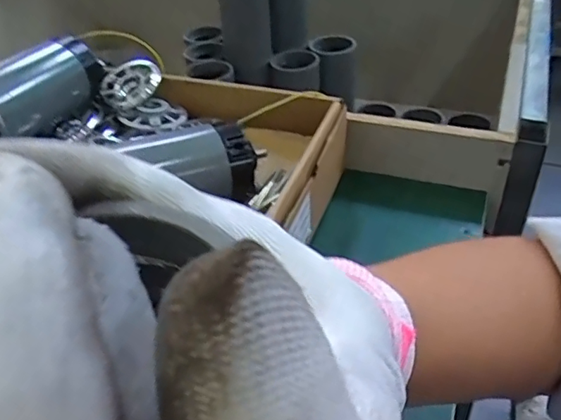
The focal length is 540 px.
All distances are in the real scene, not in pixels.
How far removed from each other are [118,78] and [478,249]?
0.520 metres

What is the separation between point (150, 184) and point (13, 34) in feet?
4.320

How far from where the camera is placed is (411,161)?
61.3 centimetres

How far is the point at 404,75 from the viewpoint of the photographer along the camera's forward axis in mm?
1583

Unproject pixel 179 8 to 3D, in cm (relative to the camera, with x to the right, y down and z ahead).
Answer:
(-22.6, -45.1, 121.3)

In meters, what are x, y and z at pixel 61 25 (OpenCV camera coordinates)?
(-0.509, -0.431, 1.264)

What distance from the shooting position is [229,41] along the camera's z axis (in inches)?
34.79

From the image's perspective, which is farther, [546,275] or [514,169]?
[514,169]

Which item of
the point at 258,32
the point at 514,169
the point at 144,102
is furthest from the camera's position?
the point at 258,32

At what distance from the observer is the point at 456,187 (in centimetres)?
61.5

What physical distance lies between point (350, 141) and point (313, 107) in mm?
66

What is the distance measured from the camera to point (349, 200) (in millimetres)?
603

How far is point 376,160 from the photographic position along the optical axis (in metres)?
0.627

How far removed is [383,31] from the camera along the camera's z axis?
4.554 ft

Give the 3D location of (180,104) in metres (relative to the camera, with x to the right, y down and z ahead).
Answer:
(-0.124, -0.130, 0.673)

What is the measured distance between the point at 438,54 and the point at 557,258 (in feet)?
4.273

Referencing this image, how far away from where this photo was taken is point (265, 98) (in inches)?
24.56

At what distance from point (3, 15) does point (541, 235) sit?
4.150ft

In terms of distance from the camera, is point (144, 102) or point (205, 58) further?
point (205, 58)

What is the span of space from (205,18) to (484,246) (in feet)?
3.428

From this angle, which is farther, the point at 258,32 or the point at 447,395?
the point at 258,32

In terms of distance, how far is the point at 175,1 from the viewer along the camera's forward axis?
121.0 centimetres

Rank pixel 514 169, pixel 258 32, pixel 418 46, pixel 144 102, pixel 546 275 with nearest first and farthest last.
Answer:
1. pixel 546 275
2. pixel 514 169
3. pixel 144 102
4. pixel 258 32
5. pixel 418 46
